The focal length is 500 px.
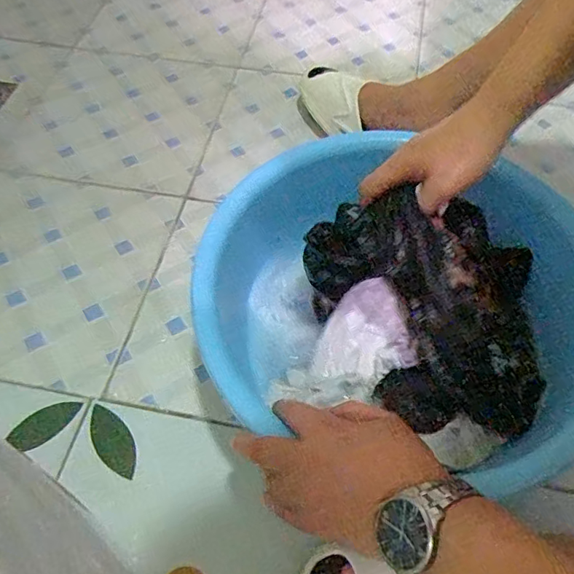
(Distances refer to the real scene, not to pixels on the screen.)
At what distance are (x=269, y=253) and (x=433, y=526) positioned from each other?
1.118 ft

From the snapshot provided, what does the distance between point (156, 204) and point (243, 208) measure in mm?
225

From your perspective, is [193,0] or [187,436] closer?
[187,436]

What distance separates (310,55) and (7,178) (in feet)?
1.748

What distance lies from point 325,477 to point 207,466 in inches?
7.51

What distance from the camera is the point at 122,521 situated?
466 millimetres

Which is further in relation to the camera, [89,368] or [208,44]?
[208,44]

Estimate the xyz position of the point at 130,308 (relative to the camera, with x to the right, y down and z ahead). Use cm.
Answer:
(-18.8, 2.6, 60.0)

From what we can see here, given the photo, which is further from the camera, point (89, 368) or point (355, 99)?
point (355, 99)

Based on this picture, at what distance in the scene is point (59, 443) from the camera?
1.659 feet

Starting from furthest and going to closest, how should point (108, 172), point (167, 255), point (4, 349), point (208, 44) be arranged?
point (208, 44), point (108, 172), point (167, 255), point (4, 349)

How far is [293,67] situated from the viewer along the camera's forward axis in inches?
33.78

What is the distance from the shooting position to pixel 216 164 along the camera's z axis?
727 mm

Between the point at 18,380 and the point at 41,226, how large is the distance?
217 millimetres

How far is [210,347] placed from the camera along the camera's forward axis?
538 mm

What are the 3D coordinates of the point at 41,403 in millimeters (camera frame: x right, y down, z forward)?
(-260, 124, 530)

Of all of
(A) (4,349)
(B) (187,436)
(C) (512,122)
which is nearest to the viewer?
(C) (512,122)

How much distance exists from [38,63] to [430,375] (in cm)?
85.4

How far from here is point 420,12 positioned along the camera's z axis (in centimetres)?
92.5

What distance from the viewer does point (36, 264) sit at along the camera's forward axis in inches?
24.90

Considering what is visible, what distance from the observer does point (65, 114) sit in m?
0.807

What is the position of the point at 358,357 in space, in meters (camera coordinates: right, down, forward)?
(0.072, 0.071, 0.502)

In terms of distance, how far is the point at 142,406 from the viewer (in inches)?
20.84
